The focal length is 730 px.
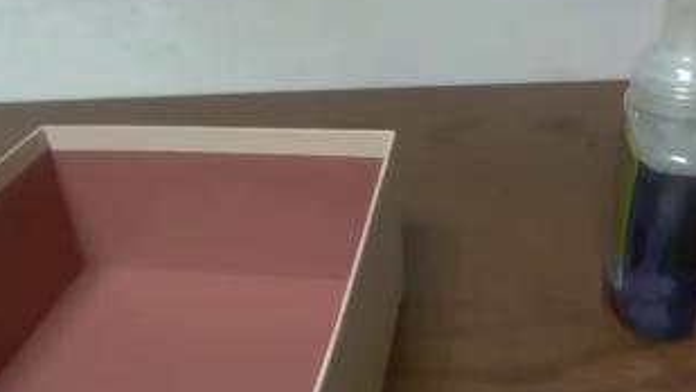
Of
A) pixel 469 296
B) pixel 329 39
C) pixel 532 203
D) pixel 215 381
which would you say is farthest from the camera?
pixel 329 39

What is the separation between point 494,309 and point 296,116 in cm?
27.0

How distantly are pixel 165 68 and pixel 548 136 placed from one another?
1.043 ft

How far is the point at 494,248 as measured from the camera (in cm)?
41.1

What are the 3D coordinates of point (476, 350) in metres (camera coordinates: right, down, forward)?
(0.060, 0.072, 0.344)

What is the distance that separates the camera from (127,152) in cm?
36.9

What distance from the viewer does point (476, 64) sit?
22.99 inches

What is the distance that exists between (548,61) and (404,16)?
0.120 m

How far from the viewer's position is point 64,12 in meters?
0.598

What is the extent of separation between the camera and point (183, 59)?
0.608 metres

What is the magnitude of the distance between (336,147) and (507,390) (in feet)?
0.445

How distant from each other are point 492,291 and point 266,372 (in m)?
0.123

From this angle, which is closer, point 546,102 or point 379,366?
point 379,366

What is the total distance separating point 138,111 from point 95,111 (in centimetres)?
3.9

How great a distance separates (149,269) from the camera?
0.416 m

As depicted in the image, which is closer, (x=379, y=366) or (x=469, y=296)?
(x=379, y=366)

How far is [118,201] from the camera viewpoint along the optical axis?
0.391m

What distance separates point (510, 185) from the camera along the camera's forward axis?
46.7 centimetres

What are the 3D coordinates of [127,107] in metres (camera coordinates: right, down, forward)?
(-0.189, -0.076, 0.622)

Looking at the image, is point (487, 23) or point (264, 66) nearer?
point (487, 23)

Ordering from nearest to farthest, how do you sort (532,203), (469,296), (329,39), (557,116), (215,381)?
(215,381)
(469,296)
(532,203)
(557,116)
(329,39)

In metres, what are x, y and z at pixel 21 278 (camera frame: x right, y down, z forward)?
(-0.163, 0.041, 0.361)

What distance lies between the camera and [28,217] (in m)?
0.364
